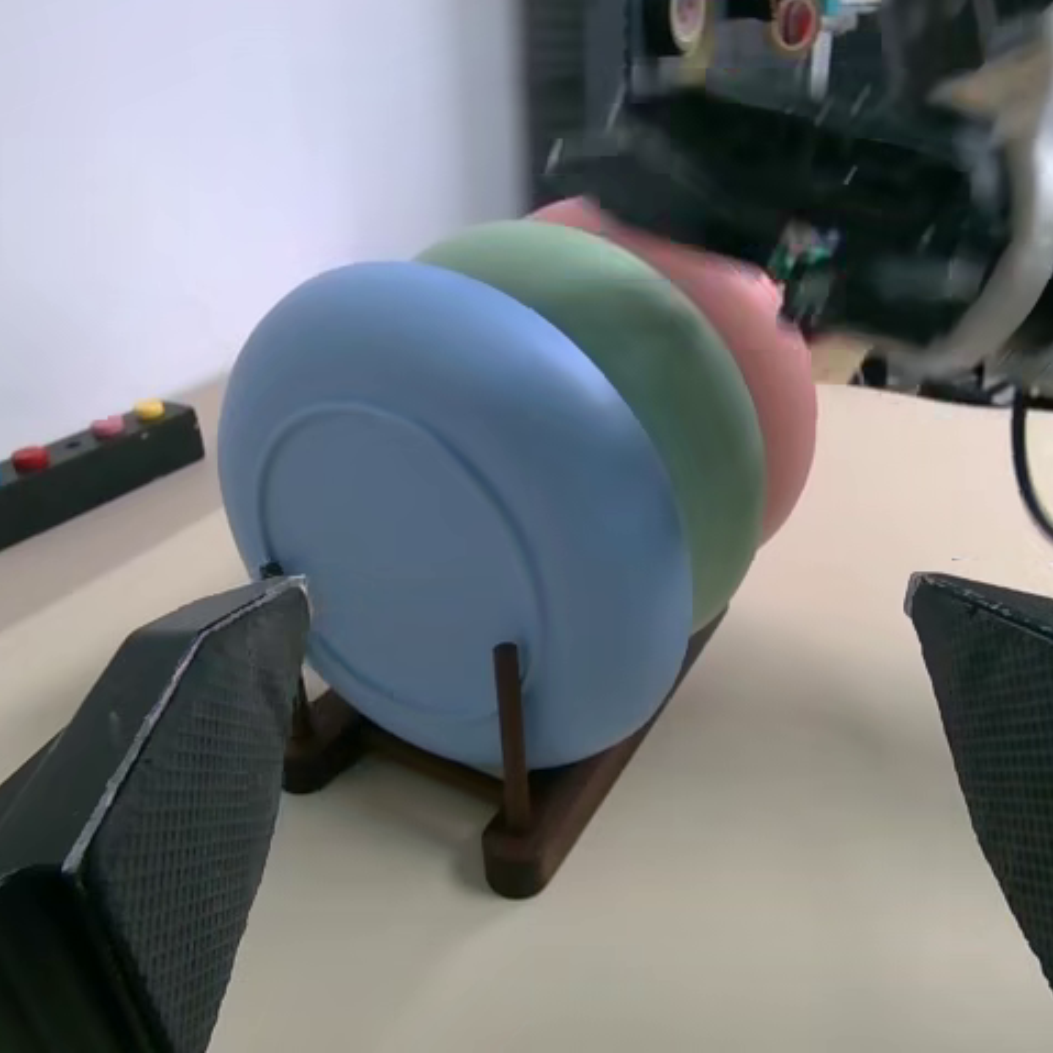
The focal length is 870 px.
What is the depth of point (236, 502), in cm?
30.8
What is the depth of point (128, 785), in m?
0.061
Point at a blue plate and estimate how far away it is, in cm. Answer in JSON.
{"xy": [429, 458], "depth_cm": 24.8}
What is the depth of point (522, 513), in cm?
24.2
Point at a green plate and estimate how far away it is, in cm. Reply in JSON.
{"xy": [625, 315], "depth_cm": 27.4}
